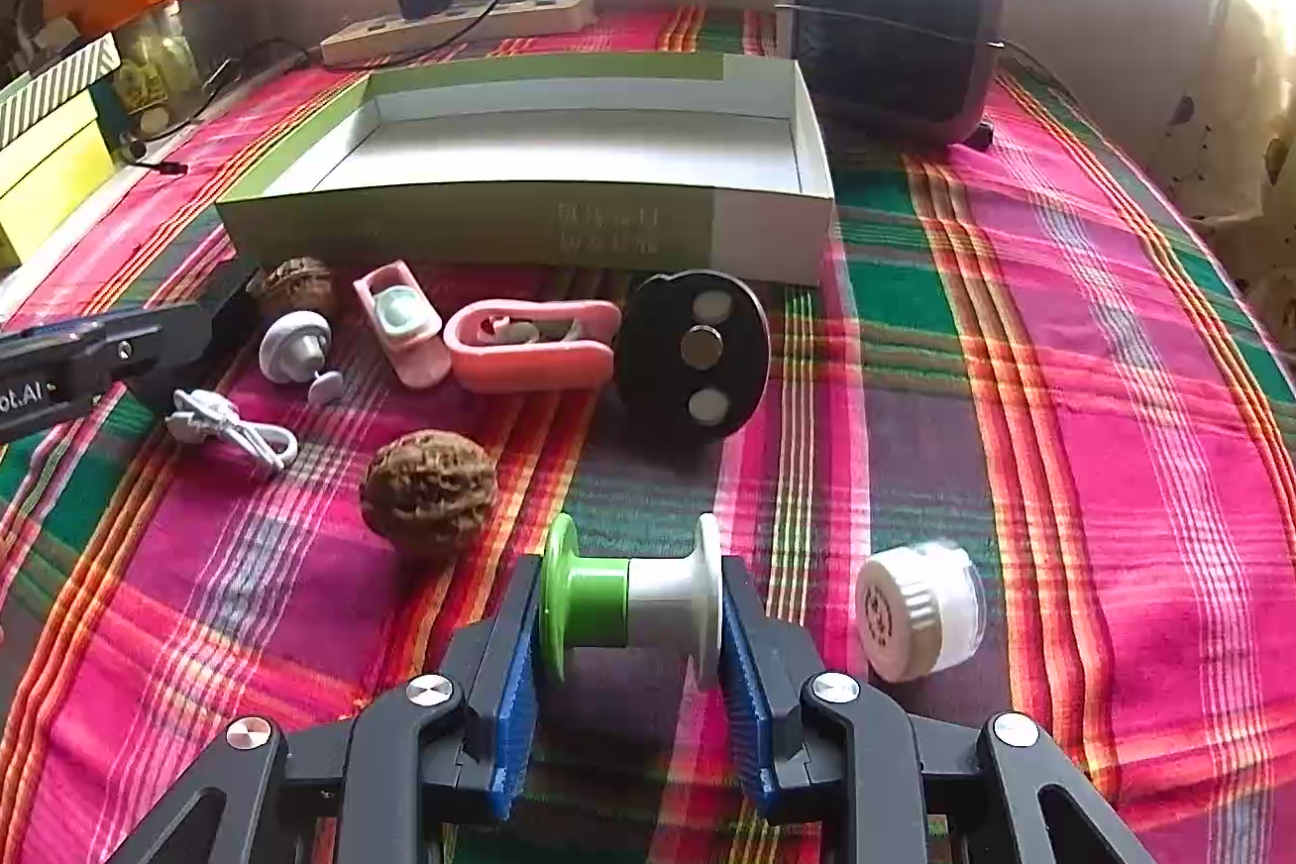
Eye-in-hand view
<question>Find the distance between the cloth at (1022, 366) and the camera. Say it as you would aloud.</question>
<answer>seventeen centimetres</answer>
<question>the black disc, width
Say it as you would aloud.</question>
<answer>four centimetres</answer>
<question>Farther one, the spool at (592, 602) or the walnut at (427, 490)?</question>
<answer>the walnut</answer>
